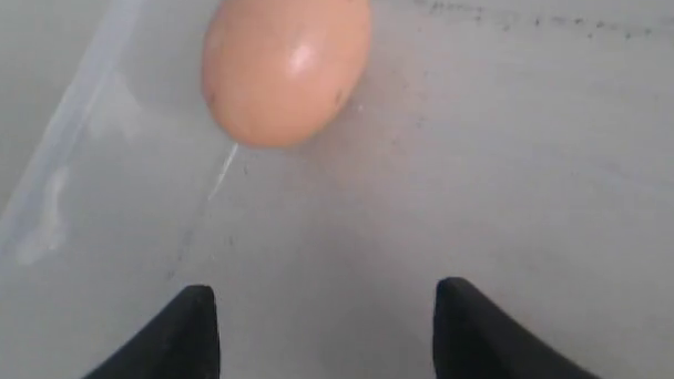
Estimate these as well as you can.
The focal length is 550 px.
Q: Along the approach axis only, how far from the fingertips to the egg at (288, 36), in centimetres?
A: 3.0 centimetres
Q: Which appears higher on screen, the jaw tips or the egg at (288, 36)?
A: the egg at (288, 36)
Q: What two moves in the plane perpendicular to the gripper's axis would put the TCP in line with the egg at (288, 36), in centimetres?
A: left: 0.8 centimetres, up: 5.9 centimetres
